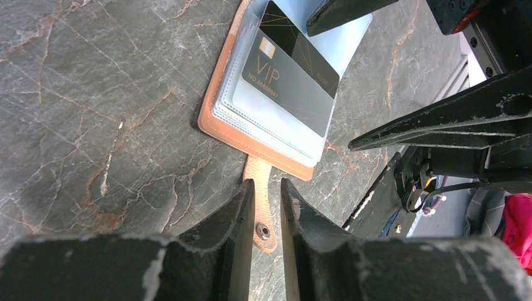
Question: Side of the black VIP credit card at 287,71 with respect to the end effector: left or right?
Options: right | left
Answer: right

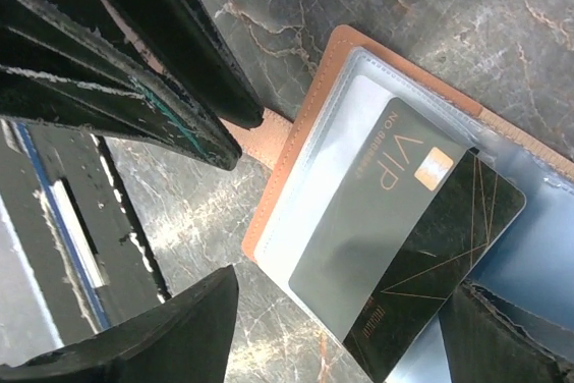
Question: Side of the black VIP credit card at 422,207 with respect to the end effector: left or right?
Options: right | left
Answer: right

